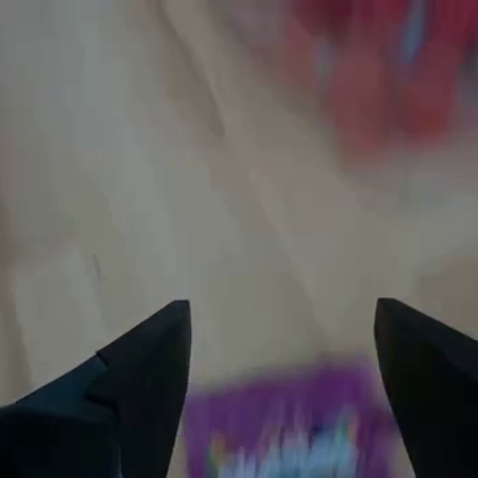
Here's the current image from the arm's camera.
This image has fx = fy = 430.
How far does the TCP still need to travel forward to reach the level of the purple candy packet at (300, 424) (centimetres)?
4.8
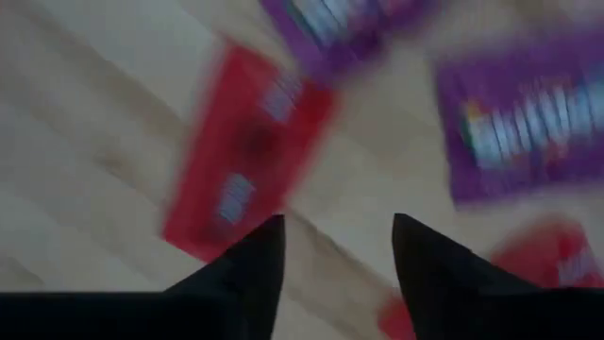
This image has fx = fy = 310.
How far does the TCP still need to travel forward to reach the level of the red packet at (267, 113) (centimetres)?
5.2
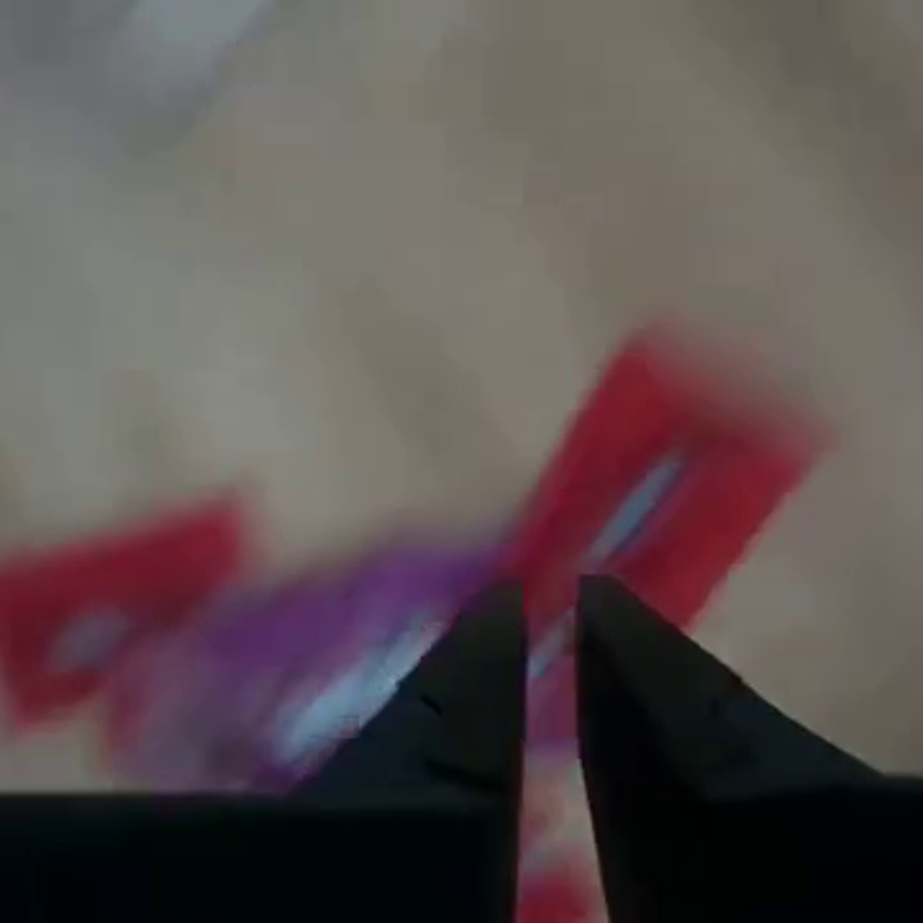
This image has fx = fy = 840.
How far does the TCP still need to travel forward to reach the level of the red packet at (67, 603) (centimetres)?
15.2
